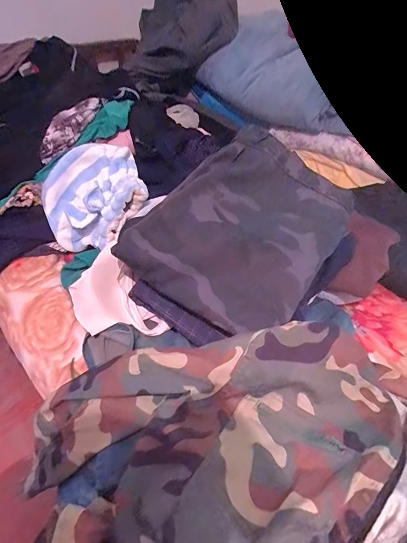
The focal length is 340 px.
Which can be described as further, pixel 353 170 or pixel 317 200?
pixel 353 170

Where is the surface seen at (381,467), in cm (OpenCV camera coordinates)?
(18.8, 20.7, 37.7)

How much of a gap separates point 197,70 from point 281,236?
2.730 feet

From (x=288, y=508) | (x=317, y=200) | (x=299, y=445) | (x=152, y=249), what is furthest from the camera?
(x=317, y=200)

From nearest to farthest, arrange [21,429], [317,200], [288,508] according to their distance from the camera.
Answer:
[288,508]
[317,200]
[21,429]

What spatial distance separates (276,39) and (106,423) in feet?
3.890

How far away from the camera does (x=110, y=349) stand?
1.769 ft

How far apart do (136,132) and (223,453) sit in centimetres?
66.3

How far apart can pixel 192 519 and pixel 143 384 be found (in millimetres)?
157

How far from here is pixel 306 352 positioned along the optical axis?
438 millimetres

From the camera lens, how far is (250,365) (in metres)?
0.443

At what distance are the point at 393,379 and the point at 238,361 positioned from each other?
26.5cm

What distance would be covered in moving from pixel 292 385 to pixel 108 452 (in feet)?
0.797

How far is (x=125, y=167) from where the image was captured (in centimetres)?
68.4

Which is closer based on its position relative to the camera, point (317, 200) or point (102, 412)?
point (102, 412)

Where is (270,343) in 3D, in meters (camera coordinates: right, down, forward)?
(0.086, 0.091, 0.442)

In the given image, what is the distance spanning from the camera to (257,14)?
110.7 centimetres

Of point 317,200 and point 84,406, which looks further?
point 317,200

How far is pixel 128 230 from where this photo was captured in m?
0.498

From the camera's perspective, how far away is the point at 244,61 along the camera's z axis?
0.996 m

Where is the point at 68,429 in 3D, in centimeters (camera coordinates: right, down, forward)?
(-18.5, 21.5, 46.8)

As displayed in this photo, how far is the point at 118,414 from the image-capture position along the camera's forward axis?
44.3 cm

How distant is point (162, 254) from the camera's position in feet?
1.608
